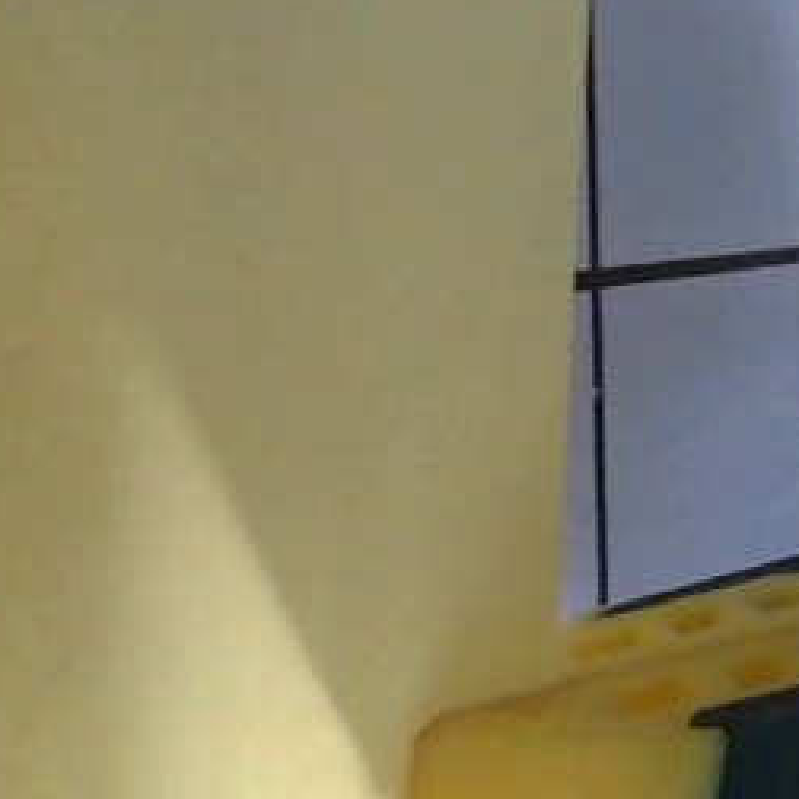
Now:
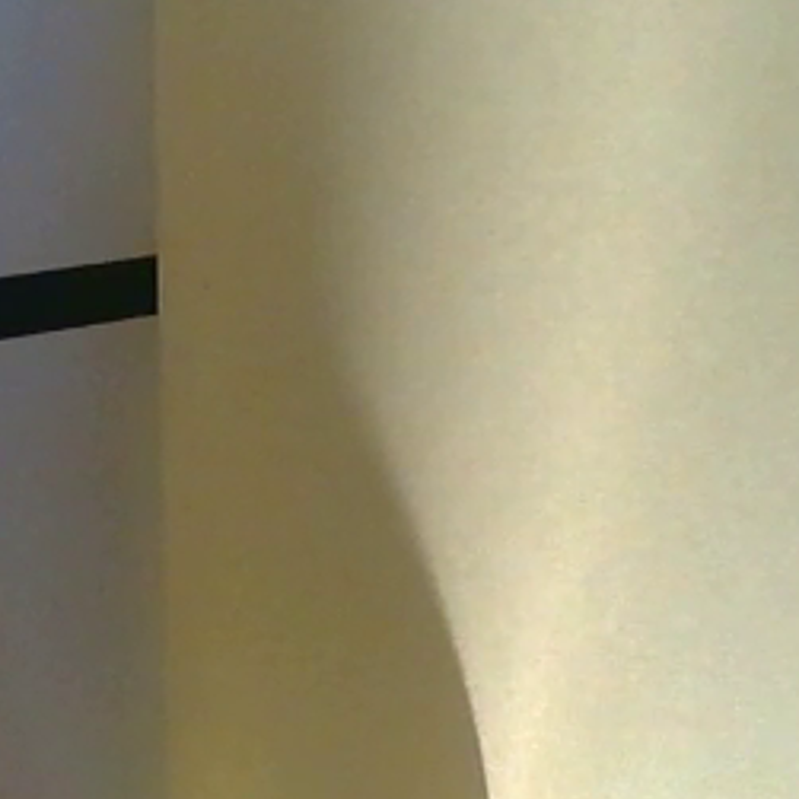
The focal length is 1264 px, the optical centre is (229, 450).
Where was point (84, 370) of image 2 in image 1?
out of view
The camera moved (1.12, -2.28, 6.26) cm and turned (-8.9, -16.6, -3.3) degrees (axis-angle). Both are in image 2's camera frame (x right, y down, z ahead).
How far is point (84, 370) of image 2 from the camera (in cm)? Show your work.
Match in image 1: out of view, so can't triangulate
Estimated depth ≈ 8.4 cm
